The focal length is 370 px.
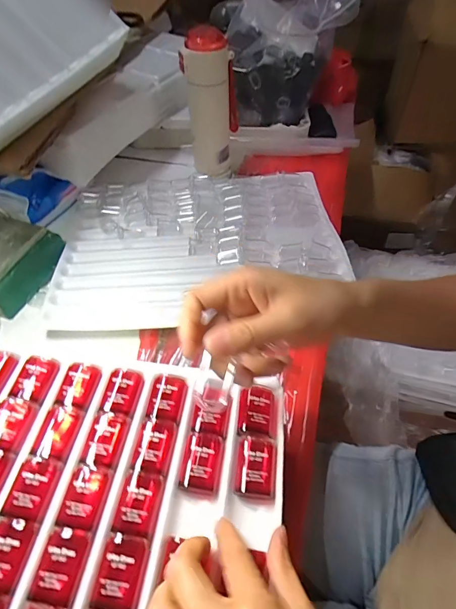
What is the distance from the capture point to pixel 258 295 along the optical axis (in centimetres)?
23.5

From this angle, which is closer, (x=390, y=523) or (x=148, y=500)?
(x=148, y=500)

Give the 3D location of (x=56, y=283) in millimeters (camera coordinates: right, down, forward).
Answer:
(-220, -27, 474)

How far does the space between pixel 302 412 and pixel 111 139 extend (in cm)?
50.9

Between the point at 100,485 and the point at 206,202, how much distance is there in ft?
1.426

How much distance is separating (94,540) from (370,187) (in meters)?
1.264

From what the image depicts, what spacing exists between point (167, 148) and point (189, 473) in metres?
0.626

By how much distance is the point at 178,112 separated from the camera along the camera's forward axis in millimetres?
684

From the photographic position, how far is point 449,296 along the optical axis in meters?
0.312

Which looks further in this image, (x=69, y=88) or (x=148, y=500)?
(x=69, y=88)

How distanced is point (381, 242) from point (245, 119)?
27.37 inches

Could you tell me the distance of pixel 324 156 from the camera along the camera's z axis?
69.5cm

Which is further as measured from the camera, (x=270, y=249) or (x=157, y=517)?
(x=270, y=249)

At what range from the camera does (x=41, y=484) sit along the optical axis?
27.9cm

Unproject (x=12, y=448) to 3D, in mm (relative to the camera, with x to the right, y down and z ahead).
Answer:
(-176, 118, 300)

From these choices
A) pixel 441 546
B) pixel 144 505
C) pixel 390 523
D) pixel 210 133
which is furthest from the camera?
pixel 210 133

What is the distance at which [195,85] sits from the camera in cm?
56.0

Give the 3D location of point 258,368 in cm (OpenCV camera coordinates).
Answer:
(2.0, 4.3, 24.2)

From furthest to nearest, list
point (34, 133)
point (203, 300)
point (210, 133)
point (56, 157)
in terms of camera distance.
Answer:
point (210, 133) > point (56, 157) > point (34, 133) > point (203, 300)

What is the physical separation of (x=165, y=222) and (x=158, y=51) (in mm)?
404

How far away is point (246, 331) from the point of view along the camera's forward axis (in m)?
0.218

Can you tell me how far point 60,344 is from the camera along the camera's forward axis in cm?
44.0

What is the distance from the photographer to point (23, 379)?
0.329 meters
